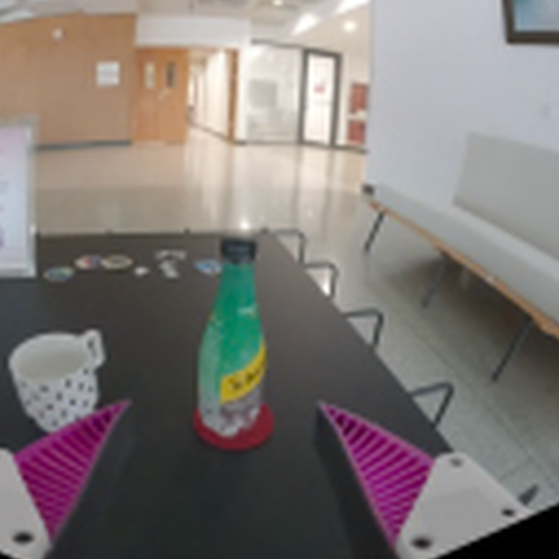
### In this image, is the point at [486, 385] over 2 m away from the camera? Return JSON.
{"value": false}

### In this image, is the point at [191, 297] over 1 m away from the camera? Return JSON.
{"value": false}

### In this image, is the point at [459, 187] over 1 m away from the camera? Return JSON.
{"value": true}

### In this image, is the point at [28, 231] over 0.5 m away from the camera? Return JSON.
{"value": true}

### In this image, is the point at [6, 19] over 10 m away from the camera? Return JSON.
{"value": false}

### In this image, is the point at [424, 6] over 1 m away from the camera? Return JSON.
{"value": true}

